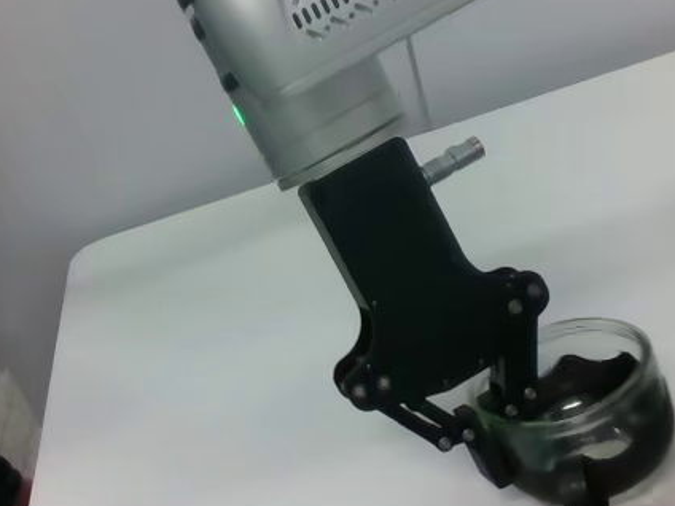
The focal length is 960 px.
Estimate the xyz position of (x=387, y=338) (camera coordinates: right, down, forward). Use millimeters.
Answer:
(18, 31, 349)

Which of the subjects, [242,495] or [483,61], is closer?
[242,495]

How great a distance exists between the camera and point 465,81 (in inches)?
30.11

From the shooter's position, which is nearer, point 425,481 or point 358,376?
point 358,376

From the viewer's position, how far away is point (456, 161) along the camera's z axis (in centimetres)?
37.0

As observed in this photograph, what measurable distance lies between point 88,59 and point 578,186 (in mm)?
355

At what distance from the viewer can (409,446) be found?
454mm

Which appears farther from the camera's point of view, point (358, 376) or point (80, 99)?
point (80, 99)

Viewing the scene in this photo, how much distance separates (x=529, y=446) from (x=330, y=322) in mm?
202

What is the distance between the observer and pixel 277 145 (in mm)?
323

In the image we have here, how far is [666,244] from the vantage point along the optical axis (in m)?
0.535

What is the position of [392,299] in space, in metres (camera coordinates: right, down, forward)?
(0.020, 0.017, 0.344)

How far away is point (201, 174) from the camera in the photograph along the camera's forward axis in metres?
0.752

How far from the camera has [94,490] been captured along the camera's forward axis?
489 mm

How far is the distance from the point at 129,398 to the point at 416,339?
0.828 ft

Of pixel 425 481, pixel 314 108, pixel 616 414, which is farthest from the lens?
pixel 425 481

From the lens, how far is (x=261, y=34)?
28.9cm

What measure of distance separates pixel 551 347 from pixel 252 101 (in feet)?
0.648

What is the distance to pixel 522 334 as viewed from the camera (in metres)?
0.362

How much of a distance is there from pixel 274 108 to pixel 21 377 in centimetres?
56.6

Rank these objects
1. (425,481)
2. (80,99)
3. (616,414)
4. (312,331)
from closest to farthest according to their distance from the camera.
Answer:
(616,414) < (425,481) < (312,331) < (80,99)

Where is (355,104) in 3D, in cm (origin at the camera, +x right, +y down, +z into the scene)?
(0.6, -4.9, 31.8)

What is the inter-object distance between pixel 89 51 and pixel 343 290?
270mm
